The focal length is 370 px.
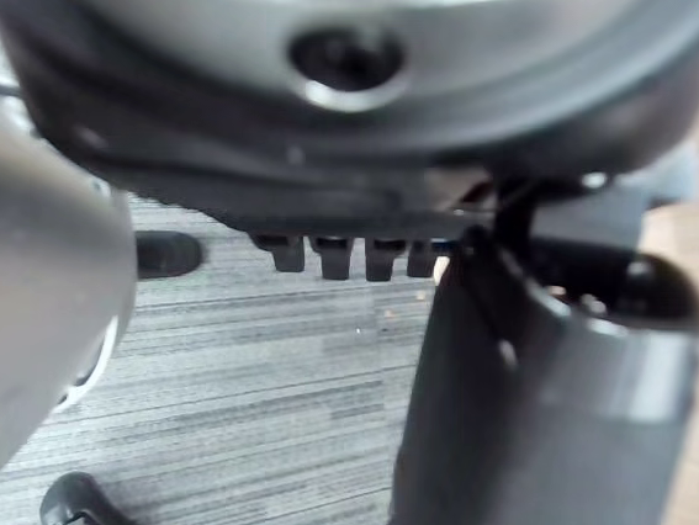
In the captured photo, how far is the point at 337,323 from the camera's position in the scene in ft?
2.022

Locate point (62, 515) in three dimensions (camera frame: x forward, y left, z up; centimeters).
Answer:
(45.2, 36.4, -32.1)

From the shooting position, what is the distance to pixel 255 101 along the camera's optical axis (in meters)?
0.049

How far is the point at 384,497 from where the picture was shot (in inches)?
24.33

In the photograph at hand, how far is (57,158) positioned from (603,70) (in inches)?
8.21

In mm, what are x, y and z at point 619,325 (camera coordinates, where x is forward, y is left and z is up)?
(44, -33, -8)

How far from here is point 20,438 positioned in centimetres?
15.7

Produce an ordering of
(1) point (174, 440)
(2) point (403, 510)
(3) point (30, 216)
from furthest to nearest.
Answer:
(1) point (174, 440)
(3) point (30, 216)
(2) point (403, 510)

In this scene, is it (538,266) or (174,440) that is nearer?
(538,266)

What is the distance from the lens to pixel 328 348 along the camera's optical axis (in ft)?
2.001

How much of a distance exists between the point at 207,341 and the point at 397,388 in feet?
1.076

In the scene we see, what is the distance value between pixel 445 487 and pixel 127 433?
0.607 meters

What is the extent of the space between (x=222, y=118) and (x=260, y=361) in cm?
57.1

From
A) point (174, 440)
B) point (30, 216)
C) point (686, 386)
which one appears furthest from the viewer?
point (174, 440)

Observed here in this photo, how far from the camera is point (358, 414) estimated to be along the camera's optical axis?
61.5 cm

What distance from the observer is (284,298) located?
1.952 feet

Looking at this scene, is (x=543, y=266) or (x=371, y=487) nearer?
(x=543, y=266)

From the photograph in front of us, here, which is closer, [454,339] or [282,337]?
[454,339]

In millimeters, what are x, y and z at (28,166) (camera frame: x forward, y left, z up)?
(152, 127, 38)

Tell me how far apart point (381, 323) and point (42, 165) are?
21.01 inches

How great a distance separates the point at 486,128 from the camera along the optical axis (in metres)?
0.049

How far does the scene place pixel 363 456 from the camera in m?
0.613

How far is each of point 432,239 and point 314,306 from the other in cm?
52.3
